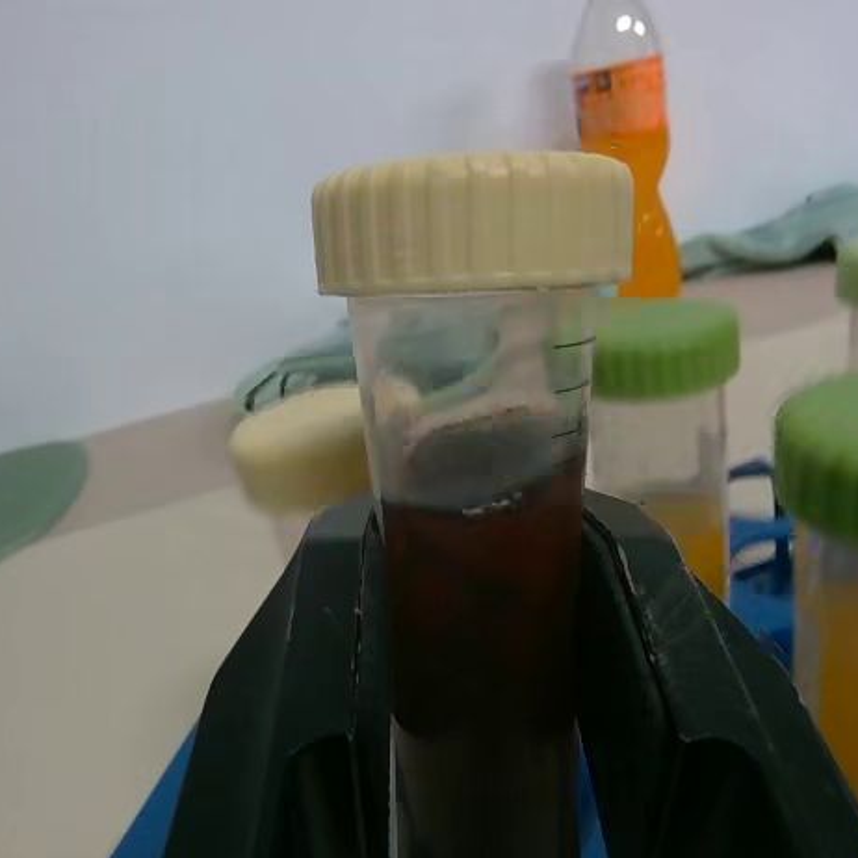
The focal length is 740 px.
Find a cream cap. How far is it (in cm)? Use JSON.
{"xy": [491, 221], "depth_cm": 6.3}
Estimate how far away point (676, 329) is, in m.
0.136
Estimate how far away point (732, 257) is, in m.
0.596
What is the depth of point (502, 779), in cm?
8.3
